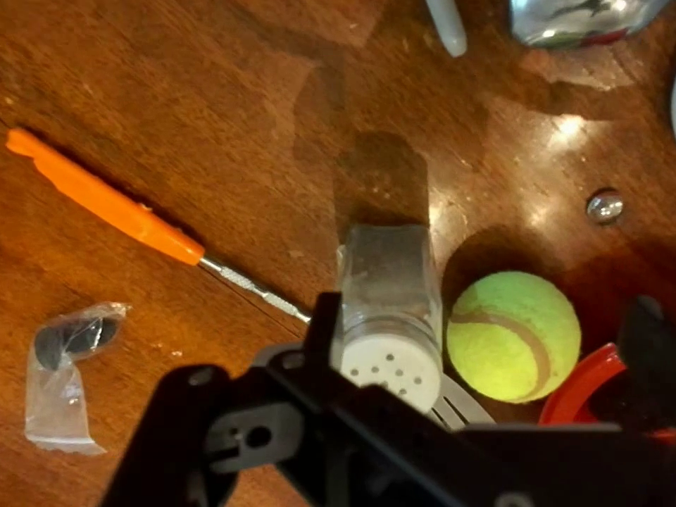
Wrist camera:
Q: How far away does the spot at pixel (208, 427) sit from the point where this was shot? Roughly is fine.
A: 10 cm
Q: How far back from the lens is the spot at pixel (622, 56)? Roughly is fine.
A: 22 cm
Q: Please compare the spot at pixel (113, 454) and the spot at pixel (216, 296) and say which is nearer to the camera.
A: The spot at pixel (216, 296)
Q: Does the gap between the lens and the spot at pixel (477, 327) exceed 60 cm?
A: No
